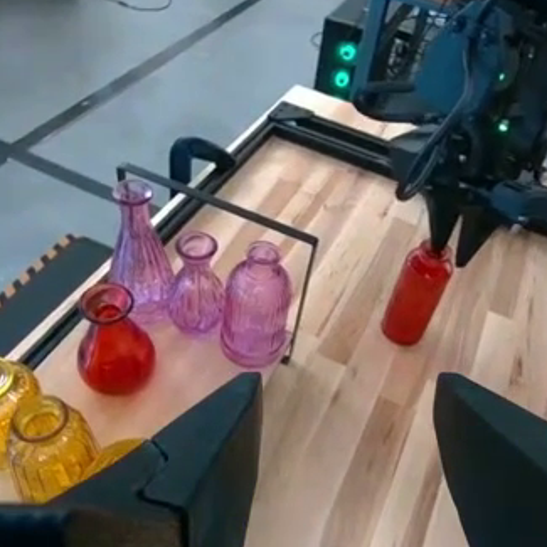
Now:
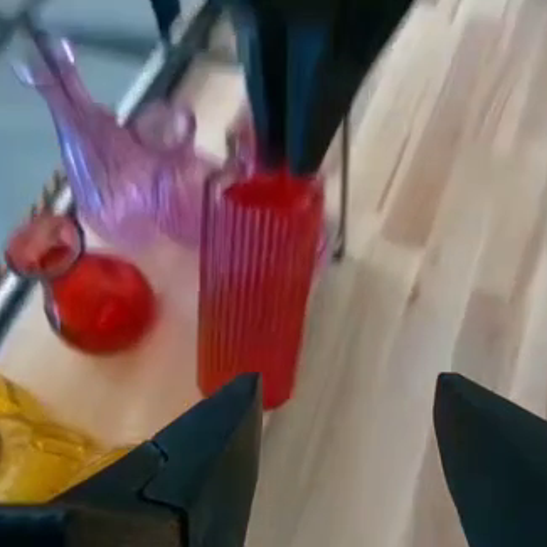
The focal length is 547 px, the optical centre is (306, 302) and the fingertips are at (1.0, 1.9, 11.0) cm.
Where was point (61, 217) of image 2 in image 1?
[119, 287]
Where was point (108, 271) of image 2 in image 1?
[134, 333]
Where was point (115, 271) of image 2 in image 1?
[137, 334]
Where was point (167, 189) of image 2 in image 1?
[183, 287]
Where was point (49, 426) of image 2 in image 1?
[85, 423]
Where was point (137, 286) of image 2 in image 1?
[147, 350]
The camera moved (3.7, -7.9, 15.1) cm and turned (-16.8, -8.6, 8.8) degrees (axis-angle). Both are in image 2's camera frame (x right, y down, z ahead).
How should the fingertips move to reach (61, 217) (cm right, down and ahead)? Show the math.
In image 1: (119, 287)
Lens distortion: small
Corrected for the turn = (119, 287) rotated by (16.8, 8.6, -8.8) degrees = (188, 148)
Parallax in x = 188 - 61 = 127 px
Pixels from centre = 188 - 306 = -118 px
Depth = (focal length · move right - pixels from centre · move ahead) / parallax = (547 · 3.7 - (-118) · 15.1) / 127 = (2023.9 - (-1781.8)) / 127 = 3805.7 / 127 = 30.0 cm
Right of the camera = (x - centre x) · depth / focal length = (61 - 306) · 30.0 / 547 = -13.4 cm
Down from the camera = (y - centre y) · depth / focal length = (217 - 302) · 30.0 / 547 = -4.7 cm
From the fingertips = (right, down, depth) - fingertips = (-13.4, -4.7, 30.0) - (1.0, 1.9, 11.0) = (-14.4, -6.6, 19.0) cm
Between the fingers? no
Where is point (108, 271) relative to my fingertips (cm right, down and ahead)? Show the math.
In image 1: (134, 333)
Lens distortion: small
Corrected for the turn = (134, 333) rotated by (16.8, 8.6, -8.8) degrees = (213, 192)
Parallax in x = 213 - 108 = 105 px
Pixels from centre = 213 - 306 = -93 px
Depth = (focal length · move right - pixels from centre · move ahead) / parallax = (547 · 3.7 - (-93) · 15.1) / 105 = (2023.9 - (-1404.3)) / 105 = 3428.2 / 105 = 32.6 cm
Right of the camera = (x - centre x) · depth / focal length = (108 - 306) · 32.6 / 547 = -11.8 cm
Down from the camera = (y - centre y) · depth / focal length = (271 - 302) · 32.6 / 547 = -1.8 cm
From the fingertips = (right, down, depth) - fingertips = (-11.8, -1.8, 32.6) - (1.0, 1.9, 11.0) = (-12.8, -3.7, 21.6) cm
Between the fingers? no
